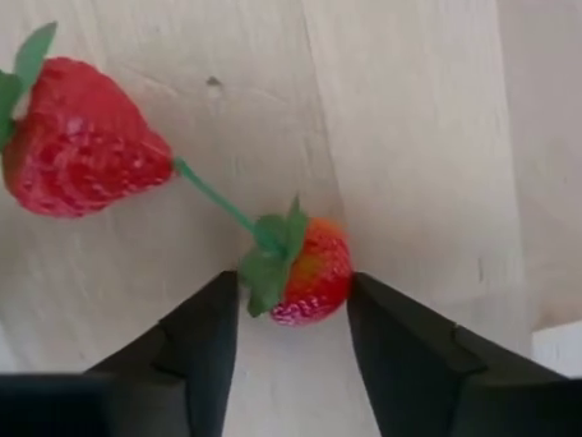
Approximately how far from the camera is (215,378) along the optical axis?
0.246ft

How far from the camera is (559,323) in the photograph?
0.12 m

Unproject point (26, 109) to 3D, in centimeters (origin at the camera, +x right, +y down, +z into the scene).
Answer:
(-4.7, -1.9, 7.0)

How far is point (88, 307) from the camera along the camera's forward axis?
0.10 m

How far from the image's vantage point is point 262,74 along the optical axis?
10.0 cm

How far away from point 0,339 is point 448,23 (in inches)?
5.50

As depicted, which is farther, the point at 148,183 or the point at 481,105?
the point at 481,105

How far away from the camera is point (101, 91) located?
7.7cm

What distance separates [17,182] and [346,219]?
0.246 ft

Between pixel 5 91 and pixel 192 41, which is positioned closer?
pixel 5 91

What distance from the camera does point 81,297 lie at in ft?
0.34

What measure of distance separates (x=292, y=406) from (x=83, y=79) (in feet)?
0.33

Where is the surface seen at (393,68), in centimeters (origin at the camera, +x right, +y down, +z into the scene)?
(2.5, -3.7, 10.4)

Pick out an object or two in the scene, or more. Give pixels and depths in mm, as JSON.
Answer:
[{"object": "bigger strawberry", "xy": [82, 137], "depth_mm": 72}, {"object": "small strawberry", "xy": [301, 270], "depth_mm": 99}]

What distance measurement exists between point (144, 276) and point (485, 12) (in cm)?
10.8

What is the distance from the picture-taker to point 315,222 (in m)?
0.11

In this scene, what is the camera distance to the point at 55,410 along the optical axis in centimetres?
3.2

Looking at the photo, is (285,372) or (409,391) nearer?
(409,391)
